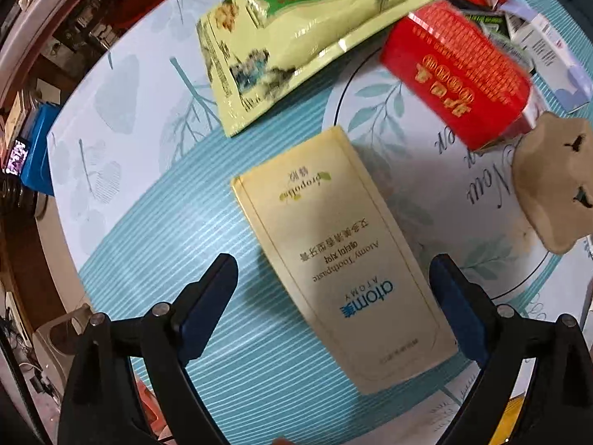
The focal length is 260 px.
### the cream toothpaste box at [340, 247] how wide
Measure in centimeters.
4.9

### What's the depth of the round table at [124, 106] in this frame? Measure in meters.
0.146

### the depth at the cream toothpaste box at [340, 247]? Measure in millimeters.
92

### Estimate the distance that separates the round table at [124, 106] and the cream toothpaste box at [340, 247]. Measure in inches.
7.7

